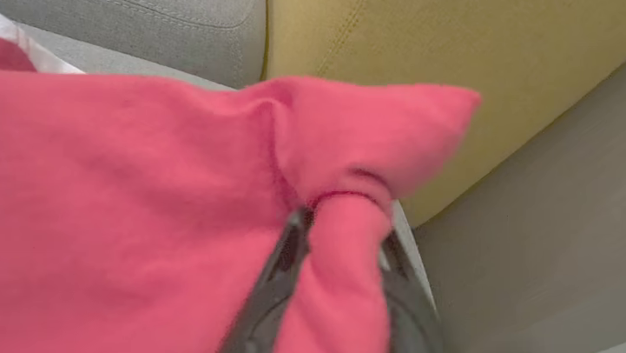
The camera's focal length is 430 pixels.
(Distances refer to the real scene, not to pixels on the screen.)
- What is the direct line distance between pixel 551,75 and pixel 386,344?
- 16.9 inches.
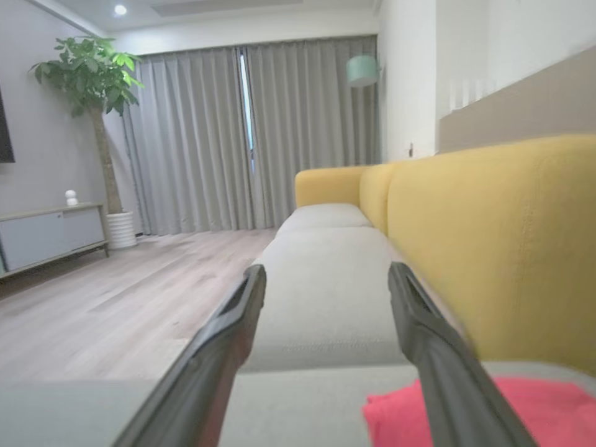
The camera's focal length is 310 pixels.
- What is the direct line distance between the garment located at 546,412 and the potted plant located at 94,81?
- 140.9 inches.
